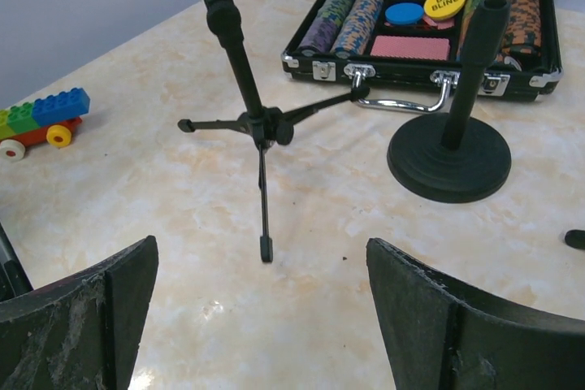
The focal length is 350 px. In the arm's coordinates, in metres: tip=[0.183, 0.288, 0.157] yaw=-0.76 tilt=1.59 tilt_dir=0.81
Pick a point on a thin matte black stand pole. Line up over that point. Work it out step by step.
Thin matte black stand pole: pixel (449, 152)
Where the gripper would land: (297, 354)
Offset right in the image ≈ 0.153 m
Offset up in the image ≈ 0.162 m
Image right, in the arm's axes = (cos(yaw), sin(yaw)) = (cos(-0.76), sin(-0.76)) = (0.725, -0.689)
Image up, in the arm's axes = (-sin(yaw), cos(yaw)) = (0.689, 0.725)
Move = offset right · image right + offset up · image up = 0.153 · (0.725, -0.689) + 0.162 · (0.689, 0.725) = (0.223, 0.012) m
Goal = tip + move = (0.183, 0.288) + (0.223, 0.012) = (0.406, 0.300) m
Distance to move = √(0.223² + 0.012²) = 0.223 m
Lined up to begin with (within 0.02 m)? 0.223 ≥ 0.02, so no
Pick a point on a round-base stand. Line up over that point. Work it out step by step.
Round-base stand: pixel (452, 176)
Where the gripper would land: (297, 354)
Offset right in the image ≈ 0.148 m
Offset up in the image ≈ 0.137 m
Image right, in the arm's axes = (cos(yaw), sin(yaw)) = (cos(-0.76), sin(-0.76)) = (0.725, -0.689)
Image up, in the arm's axes = (-sin(yaw), cos(yaw)) = (0.689, 0.725)
Move = offset right · image right + offset up · image up = 0.148 · (0.725, -0.689) + 0.137 · (0.689, 0.725) = (0.202, -0.003) m
Goal = tip + move = (0.183, 0.288) + (0.202, -0.003) = (0.385, 0.285) m
Distance to move = √(0.202² + (-0.003)²) = 0.202 m
Lined up to begin with (within 0.02 m)? 0.202 ≥ 0.02, so no
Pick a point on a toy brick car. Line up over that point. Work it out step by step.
Toy brick car: pixel (42, 121)
Where the gripper would land: (297, 354)
Offset right in the image ≈ -0.303 m
Offset up in the image ≈ 0.279 m
Image right, in the arm's axes = (cos(yaw), sin(yaw)) = (cos(-0.76), sin(-0.76)) = (0.725, -0.689)
Image up, in the arm's axes = (-sin(yaw), cos(yaw)) = (0.689, 0.725)
Move = offset right · image right + offset up · image up = -0.303 · (0.725, -0.689) + 0.279 · (0.689, 0.725) = (-0.027, 0.411) m
Goal = tip + move = (0.183, 0.288) + (-0.027, 0.411) = (0.156, 0.699) m
Distance to move = √((-0.027)² + 0.411²) = 0.412 m
Lined up to begin with (within 0.02 m)? 0.412 ≥ 0.02, so no
